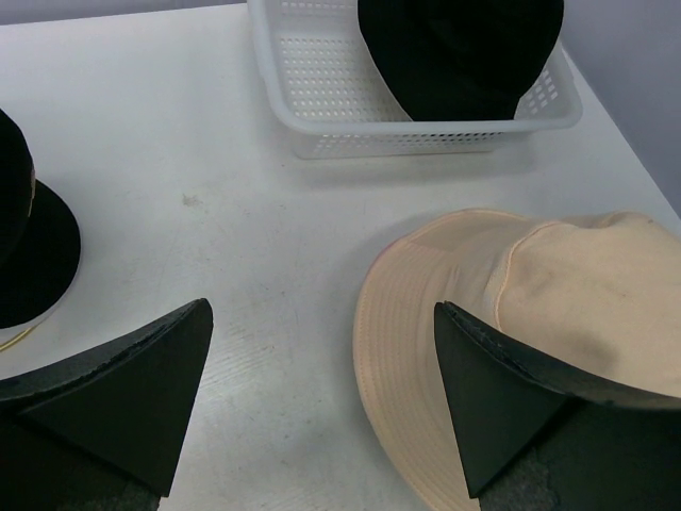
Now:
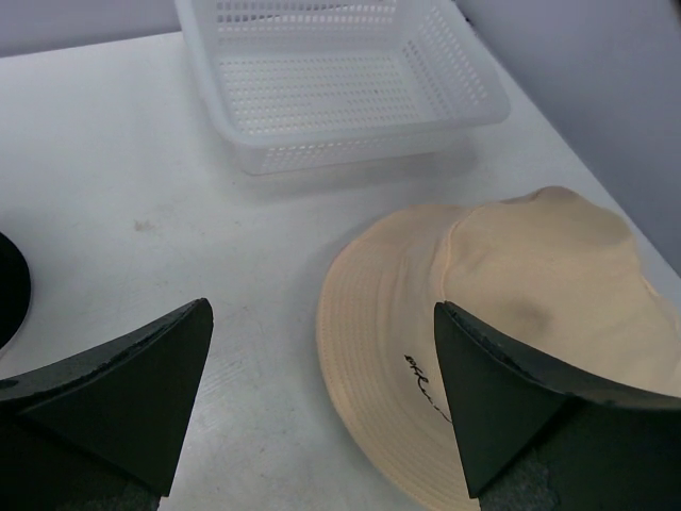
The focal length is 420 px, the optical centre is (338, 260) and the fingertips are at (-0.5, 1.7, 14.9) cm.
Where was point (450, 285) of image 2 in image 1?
[506, 307]
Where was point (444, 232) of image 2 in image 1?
[504, 249]
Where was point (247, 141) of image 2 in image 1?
[301, 124]
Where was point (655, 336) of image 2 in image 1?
out of view
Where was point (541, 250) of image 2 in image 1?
[613, 284]
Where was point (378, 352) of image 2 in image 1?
[415, 359]
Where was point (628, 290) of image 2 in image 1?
out of view
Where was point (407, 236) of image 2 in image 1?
[459, 242]
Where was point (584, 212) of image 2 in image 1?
[664, 246]
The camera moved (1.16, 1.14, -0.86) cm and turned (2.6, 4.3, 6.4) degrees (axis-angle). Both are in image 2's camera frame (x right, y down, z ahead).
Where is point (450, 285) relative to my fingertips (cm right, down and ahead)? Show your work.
Match in image 1: (506, 307)
Lens distortion: small
With the camera's turn undone = (506, 307) rotated by (-2.6, -4.3, -6.4) degrees = (476, 308)
Parallax in x = 476 − 450 = 26 px
Pixels from centre = 476 − 338 = 138 px
Depth = (focal length × move right − pixels from centre × move ahead) / parallax = (420 × 1.16 − 138 × (-0.86)) / 26 = (487.2 − (-118.68)) / 26 = 605.88 / 26 = 23.3 cm
Right of the camera = (x − centre x) × depth / focal length = (450 − 338) × 23.3 / 420 = 6.2 cm
Down from the camera = (y − centre y) × depth / focal length = (285 − 260) × 23.3 / 420 = 1.4 cm
Offset = (right, down, depth) − fingertips = (6.2, 1.4, 23.3) − (-0.5, 1.7, 14.9) = (6.7, -0.3, 8.4) cm
Would the fingertips close on that exact spot? no
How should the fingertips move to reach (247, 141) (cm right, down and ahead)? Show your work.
Match in image 1: (301, 124)
Lens distortion: small
With the camera's turn undone = (301, 124) rotated by (-2.6, -4.3, -6.4) degrees = (256, 150)
Parallax in x = 256 − 247 = 9 px, too small to triangulate
Estimated depth ≈ 37.6 cm
Right of the camera = (x − centre x) × depth / focal length = (247 − 338) × 37.6 / 420 = -8.1 cm
Down from the camera = (y − centre y) × depth / focal length = (141 − 260) × 37.6 / 420 = -10.7 cm
Offset = (right, down, depth) − fingertips = (-8.1, -10.7, 37.6) − (-0.5, 1.7, 14.9) = (-7.6, -12.4, 22.7) cm
Would the fingertips close on that exact spot? no
